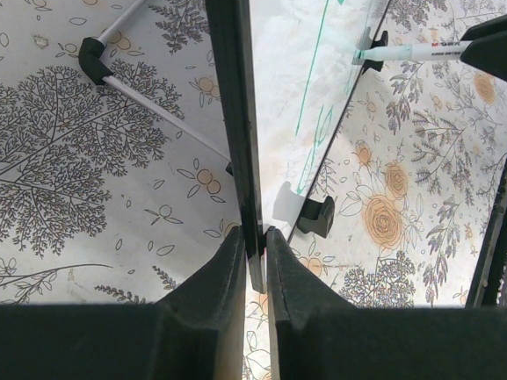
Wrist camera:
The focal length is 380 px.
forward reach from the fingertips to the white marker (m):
0.115
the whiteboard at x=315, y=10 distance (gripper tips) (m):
0.083
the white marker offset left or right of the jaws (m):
right 0.106
